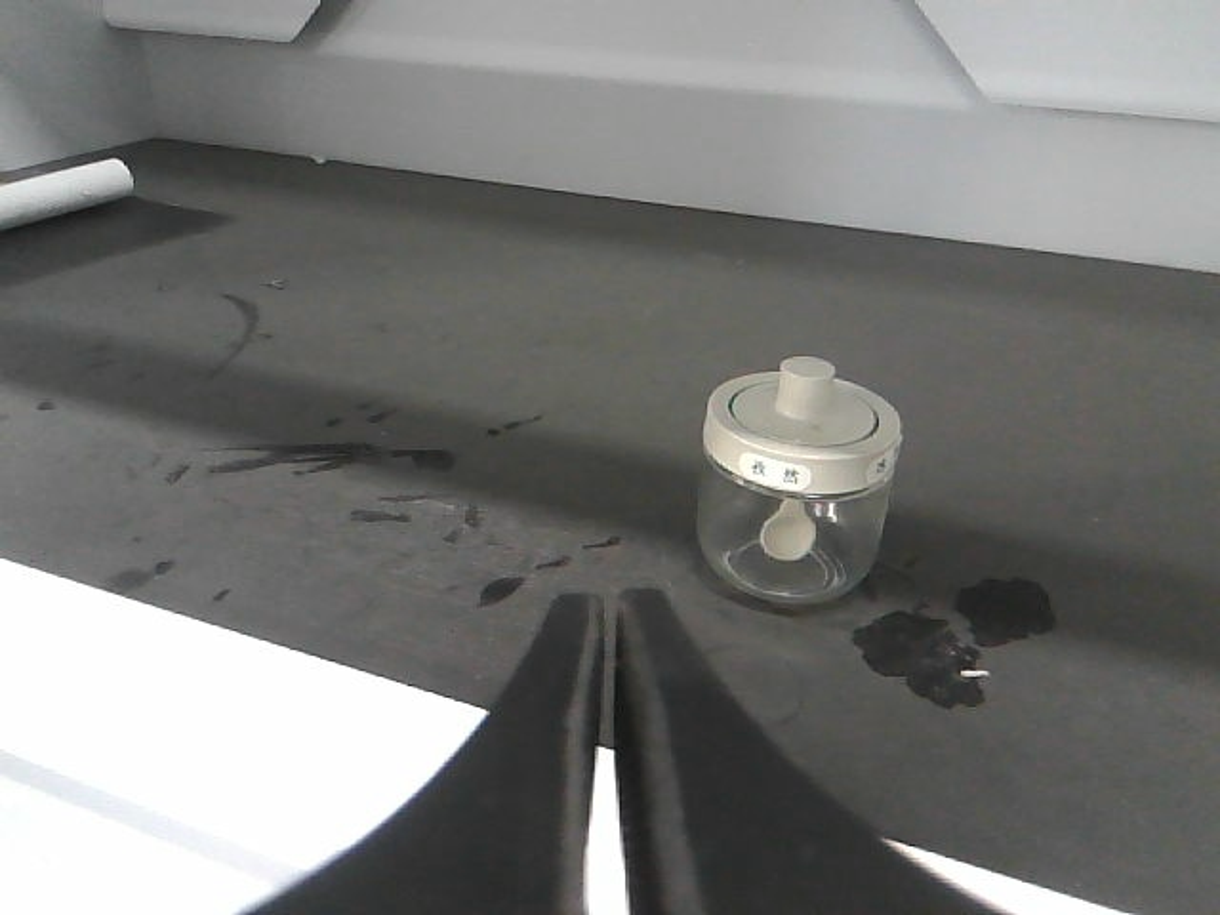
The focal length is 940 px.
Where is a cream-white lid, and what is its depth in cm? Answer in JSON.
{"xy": [803, 429], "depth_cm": 38.0}
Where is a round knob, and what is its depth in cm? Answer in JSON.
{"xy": [807, 391], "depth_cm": 38.2}
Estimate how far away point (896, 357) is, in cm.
64.8
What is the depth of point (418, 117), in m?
1.033
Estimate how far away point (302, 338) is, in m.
0.647
